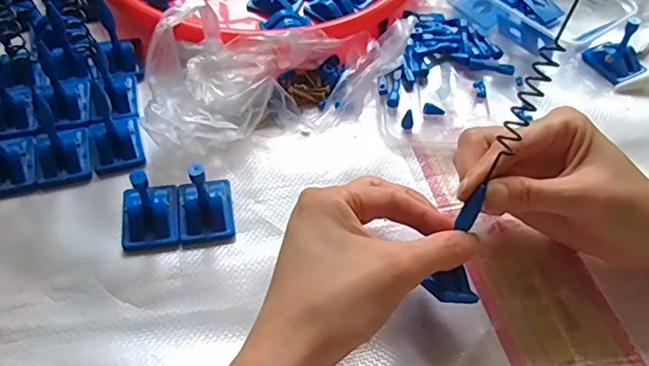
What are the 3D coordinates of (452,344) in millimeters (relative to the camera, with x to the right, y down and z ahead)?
(72, 91, 295)

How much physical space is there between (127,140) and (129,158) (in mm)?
12

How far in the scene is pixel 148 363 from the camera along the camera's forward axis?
27.7cm

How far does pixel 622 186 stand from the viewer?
0.28m

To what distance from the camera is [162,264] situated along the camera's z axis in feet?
1.03

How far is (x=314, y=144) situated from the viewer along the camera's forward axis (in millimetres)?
379

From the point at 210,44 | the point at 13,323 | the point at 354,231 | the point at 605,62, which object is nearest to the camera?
the point at 354,231

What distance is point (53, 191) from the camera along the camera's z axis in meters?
0.34

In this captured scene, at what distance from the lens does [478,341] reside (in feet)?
0.98

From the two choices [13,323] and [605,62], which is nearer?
[13,323]

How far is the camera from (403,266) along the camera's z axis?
242mm

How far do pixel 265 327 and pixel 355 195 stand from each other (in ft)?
0.27

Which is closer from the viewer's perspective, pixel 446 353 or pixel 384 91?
pixel 446 353

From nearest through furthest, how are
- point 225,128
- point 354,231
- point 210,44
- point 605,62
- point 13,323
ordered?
point 354,231, point 13,323, point 225,128, point 210,44, point 605,62

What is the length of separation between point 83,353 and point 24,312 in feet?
0.15

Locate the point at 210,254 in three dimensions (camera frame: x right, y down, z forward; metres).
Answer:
(-0.070, 0.044, 0.321)

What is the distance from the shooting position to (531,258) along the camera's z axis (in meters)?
0.33

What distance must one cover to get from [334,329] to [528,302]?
0.14 meters

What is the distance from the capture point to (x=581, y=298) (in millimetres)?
316

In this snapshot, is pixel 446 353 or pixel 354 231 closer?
pixel 354 231

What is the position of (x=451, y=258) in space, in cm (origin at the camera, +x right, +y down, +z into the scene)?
(6.3, 3.7, 25.8)

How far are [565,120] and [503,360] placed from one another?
13.8 centimetres

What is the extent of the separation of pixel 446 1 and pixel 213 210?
12.06 inches
